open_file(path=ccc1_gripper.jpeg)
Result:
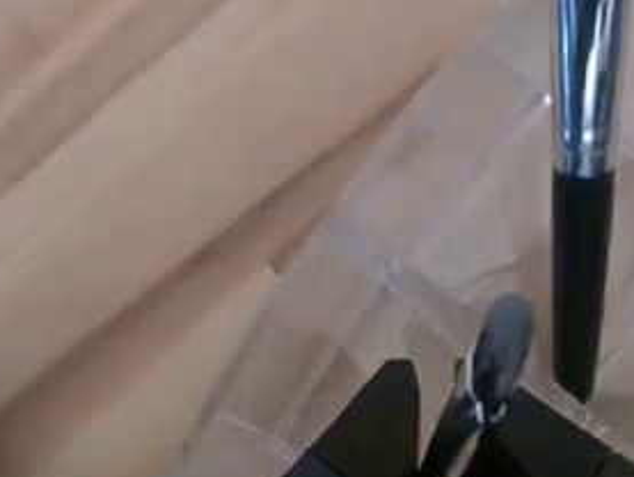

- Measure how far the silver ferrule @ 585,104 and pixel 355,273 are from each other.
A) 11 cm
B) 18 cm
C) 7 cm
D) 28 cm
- A)
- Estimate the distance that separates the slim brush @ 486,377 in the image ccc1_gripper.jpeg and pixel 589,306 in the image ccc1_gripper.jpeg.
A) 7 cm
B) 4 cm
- B)
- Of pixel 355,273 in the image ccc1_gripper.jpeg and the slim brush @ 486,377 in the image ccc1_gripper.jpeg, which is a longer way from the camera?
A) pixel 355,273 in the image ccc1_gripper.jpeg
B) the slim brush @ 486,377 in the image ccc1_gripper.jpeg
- A)
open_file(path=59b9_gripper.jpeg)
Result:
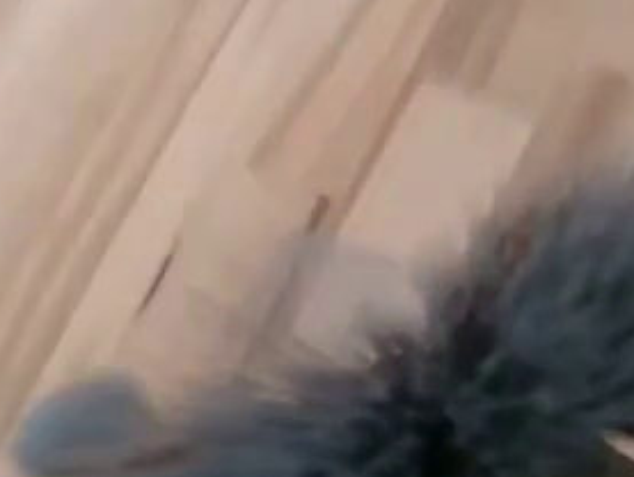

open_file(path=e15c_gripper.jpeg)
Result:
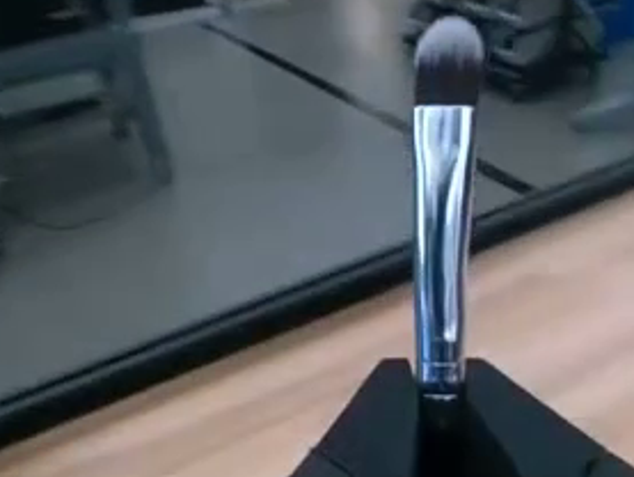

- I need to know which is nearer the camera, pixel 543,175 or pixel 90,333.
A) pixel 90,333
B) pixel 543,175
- A)
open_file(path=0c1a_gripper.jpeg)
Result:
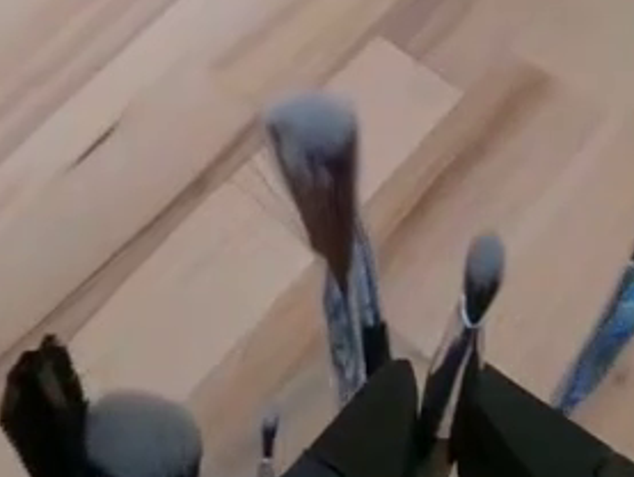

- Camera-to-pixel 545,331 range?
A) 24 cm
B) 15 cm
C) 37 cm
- A)
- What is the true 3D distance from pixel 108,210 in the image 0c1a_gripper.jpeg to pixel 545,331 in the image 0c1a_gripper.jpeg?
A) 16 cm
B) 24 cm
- A)
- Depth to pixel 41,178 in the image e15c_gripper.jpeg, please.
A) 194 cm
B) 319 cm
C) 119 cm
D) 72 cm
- B)
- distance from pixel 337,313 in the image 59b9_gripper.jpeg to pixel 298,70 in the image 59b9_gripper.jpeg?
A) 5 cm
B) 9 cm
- B)
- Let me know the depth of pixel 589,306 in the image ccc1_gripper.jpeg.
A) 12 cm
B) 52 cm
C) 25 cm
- A)
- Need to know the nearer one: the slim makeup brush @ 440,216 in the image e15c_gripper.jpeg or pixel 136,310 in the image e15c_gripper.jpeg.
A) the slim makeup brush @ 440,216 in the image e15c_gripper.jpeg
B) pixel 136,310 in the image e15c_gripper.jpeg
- A)
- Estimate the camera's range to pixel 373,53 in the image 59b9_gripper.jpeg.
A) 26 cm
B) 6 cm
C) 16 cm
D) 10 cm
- A)
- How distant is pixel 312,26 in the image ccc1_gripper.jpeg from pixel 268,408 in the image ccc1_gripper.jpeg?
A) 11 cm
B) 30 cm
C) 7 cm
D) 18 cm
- A)
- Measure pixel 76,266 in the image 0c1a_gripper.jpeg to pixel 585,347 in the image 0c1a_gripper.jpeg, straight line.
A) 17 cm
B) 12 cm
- A)
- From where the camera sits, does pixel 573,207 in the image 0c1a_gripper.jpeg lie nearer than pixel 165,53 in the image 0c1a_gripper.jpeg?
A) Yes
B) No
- A)
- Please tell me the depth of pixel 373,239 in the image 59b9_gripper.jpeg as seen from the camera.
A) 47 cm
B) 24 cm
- B)
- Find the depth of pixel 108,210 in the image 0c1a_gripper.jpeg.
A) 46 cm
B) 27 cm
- B)
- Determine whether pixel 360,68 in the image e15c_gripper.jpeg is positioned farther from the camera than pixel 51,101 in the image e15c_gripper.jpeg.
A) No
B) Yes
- B)
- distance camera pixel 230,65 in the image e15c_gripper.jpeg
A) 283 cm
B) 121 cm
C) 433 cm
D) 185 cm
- C)
